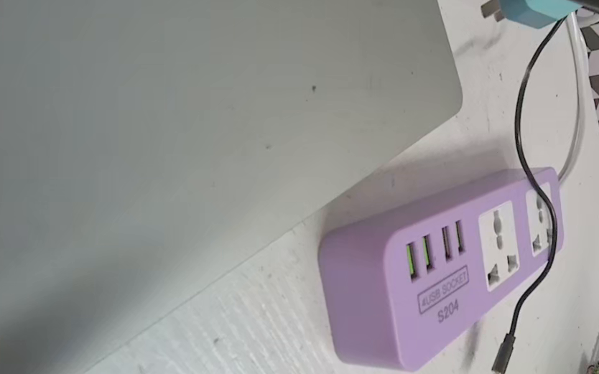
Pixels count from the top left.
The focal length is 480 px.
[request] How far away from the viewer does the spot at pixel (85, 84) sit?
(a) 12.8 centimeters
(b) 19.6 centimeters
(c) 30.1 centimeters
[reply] (a) 12.8 centimeters
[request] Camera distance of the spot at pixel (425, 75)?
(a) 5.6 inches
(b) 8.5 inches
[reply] (b) 8.5 inches
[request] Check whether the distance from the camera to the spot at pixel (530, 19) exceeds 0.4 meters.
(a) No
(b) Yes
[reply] (a) No
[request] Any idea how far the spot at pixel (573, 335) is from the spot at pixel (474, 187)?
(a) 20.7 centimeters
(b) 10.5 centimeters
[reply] (a) 20.7 centimeters
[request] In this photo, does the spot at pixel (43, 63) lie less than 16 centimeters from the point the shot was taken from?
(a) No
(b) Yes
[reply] (b) Yes
